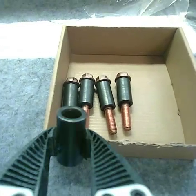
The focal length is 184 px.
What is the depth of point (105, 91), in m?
0.22
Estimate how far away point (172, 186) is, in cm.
17.9
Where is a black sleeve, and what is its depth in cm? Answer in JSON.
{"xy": [70, 123], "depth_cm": 10.4}
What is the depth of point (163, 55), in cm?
27.0
